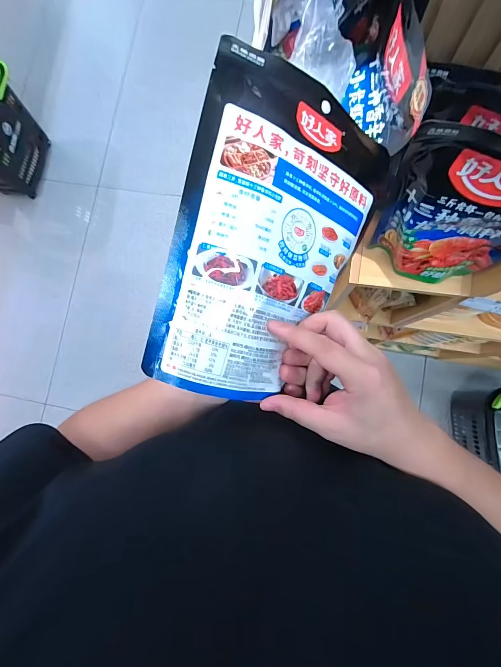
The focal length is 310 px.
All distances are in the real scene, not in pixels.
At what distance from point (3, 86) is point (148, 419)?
206.9 centimetres

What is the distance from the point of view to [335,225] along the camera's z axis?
27.1cm

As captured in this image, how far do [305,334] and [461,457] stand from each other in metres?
0.183

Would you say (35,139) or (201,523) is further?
(35,139)

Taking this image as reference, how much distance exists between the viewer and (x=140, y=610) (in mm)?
297

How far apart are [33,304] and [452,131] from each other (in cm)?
229.9

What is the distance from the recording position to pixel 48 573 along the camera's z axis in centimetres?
25.0

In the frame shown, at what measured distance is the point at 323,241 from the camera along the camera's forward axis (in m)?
0.265

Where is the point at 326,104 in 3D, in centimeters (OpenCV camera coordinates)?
(6.1, -18.4, 25.2)

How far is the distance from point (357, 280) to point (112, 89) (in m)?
2.278

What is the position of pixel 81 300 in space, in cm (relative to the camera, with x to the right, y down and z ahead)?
(-98.4, -19.1, 182.9)

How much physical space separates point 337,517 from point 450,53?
20.51 inches

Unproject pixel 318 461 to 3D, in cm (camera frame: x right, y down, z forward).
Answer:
(7.9, 14.8, 36.1)

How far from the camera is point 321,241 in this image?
0.864 ft

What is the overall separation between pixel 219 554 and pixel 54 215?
2.218 meters

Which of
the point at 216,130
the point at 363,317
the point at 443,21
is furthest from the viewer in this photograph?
the point at 363,317

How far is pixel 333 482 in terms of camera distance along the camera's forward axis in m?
0.353

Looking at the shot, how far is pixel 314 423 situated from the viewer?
10.20 inches

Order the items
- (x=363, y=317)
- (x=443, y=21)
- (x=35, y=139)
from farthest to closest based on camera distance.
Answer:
(x=35, y=139) > (x=363, y=317) > (x=443, y=21)

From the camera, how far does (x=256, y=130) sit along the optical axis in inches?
8.79

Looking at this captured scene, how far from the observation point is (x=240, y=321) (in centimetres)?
23.7

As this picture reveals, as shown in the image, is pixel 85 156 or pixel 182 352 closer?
pixel 182 352

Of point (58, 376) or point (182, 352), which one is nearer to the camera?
point (182, 352)
